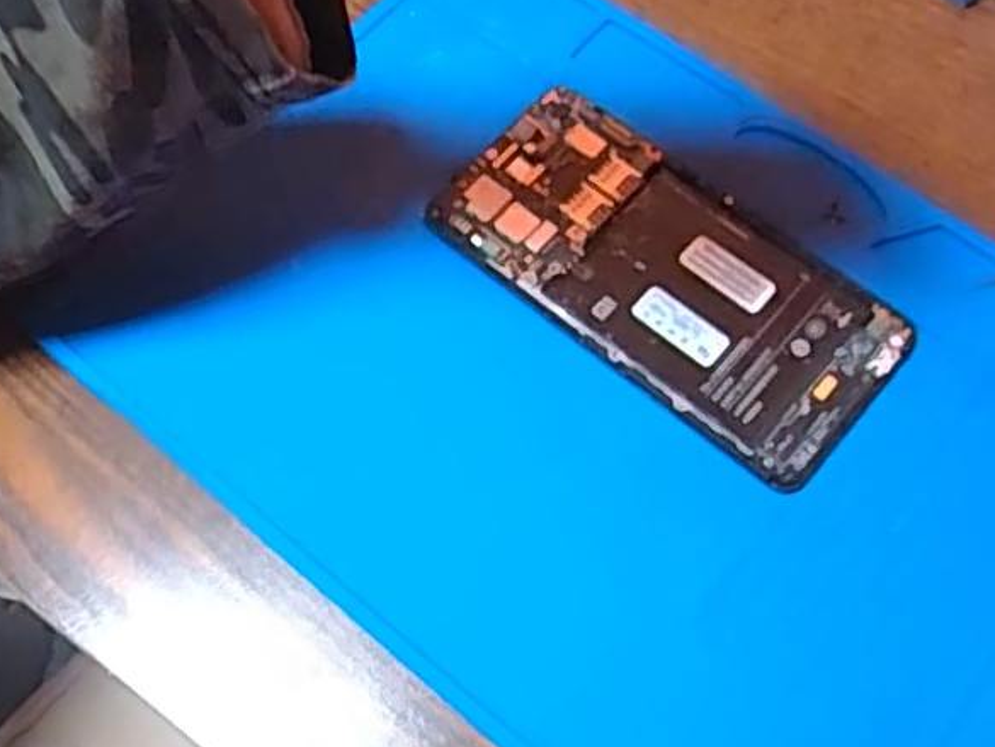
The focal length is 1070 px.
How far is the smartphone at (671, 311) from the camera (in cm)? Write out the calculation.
Edge pixels: (492, 142), (860, 417)
Actual size parallel to the image plane ≈ 14.9 cm
Size in the image = √((860 - 492)² + (417 - 142)²) = 459 px
Depth = focal length · actual size / size in the image = 1070 · 14.9 / 459 = 34.7 cm
